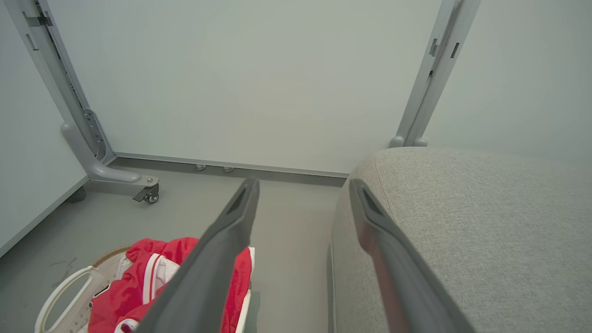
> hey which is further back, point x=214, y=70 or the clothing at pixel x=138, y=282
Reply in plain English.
It's point x=214, y=70.
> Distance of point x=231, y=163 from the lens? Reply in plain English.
About 782 millimeters from the camera.
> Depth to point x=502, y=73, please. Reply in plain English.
Point x=502, y=73 sits about 560 millimeters away.
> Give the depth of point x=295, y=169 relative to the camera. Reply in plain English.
It's about 781 millimeters away.
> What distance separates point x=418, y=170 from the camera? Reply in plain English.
Roughly 347 millimeters from the viewpoint.
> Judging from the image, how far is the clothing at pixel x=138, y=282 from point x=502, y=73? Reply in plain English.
roughly 925 millimeters
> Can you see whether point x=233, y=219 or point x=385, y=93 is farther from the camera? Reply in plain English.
Point x=385, y=93, it's more distant.
